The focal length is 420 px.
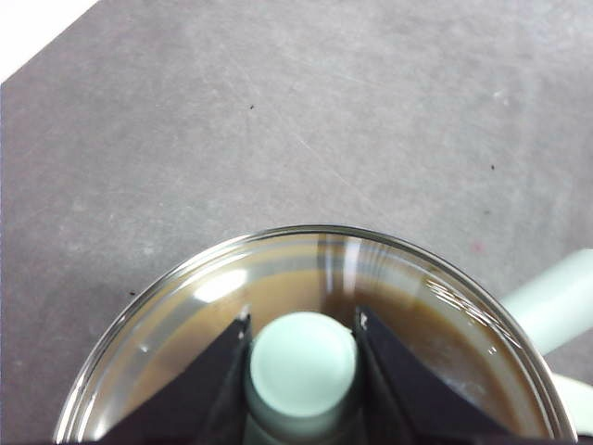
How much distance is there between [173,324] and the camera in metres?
0.153

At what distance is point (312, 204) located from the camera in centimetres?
36.9

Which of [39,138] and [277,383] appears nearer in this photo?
[277,383]

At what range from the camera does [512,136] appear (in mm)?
404

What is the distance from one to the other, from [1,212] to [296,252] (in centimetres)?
33.4

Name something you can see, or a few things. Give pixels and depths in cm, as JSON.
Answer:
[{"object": "lid", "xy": [315, 324], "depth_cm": 10.7}]

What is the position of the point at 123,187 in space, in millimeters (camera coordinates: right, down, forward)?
(-164, -32, 385)

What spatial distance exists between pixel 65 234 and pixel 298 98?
0.258 meters

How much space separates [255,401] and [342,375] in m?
0.021

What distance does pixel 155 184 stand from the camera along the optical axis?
0.387 meters

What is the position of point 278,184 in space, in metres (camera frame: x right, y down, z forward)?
(-0.023, -0.036, 0.383)

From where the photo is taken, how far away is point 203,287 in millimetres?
159

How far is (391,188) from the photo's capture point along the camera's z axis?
1.231ft

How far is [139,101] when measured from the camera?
45.2 cm

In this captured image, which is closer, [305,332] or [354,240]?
[305,332]

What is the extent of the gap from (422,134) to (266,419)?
36.2 centimetres

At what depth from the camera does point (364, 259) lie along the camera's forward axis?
16.9 centimetres

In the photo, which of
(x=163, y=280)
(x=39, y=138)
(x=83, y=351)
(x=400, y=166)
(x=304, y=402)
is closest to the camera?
(x=304, y=402)
